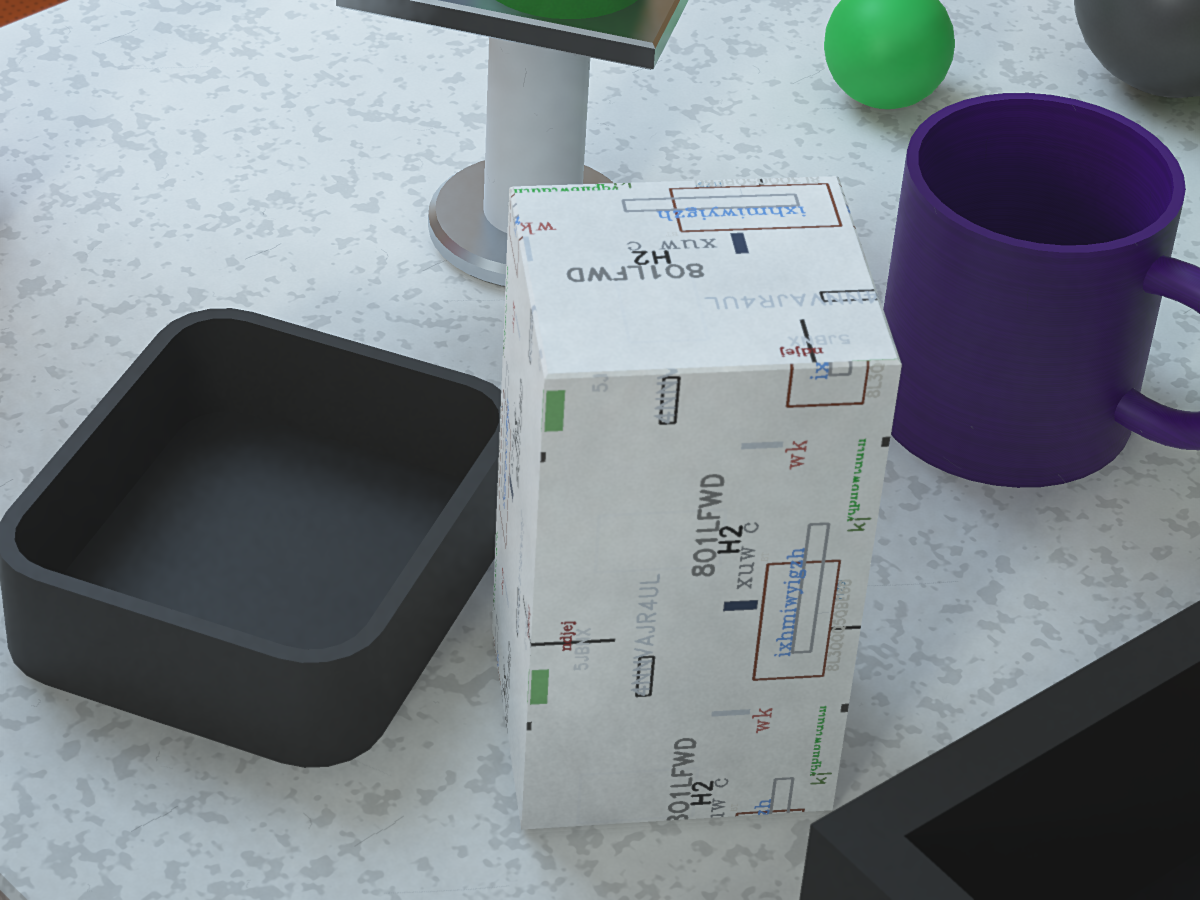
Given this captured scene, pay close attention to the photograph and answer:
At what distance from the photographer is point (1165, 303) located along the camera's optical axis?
2.651 feet

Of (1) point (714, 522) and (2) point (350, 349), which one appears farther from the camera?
(2) point (350, 349)

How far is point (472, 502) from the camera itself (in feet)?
2.231

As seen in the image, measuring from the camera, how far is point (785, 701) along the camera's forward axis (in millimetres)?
626

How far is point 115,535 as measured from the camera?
2.317ft

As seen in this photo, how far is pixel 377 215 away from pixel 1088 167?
20.5cm

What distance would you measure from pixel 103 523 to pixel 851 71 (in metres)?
0.282

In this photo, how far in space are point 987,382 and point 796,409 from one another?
163 millimetres

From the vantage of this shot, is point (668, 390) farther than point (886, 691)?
No

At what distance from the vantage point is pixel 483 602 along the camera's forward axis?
27.53 inches

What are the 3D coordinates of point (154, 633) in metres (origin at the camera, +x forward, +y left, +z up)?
(0.644, 0.101, -0.042)

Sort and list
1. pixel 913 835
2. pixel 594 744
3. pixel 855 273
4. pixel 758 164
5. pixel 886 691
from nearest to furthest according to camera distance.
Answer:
pixel 913 835 → pixel 855 273 → pixel 594 744 → pixel 886 691 → pixel 758 164

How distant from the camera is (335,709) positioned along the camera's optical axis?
0.644 m

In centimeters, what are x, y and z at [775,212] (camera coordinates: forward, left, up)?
(60.3, -3.7, 5.0)

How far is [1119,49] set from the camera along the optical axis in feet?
2.830

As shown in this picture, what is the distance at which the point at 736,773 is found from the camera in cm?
63.9

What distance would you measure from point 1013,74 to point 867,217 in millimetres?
96

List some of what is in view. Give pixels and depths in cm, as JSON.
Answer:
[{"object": "box", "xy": [685, 495], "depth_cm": 58.2}]
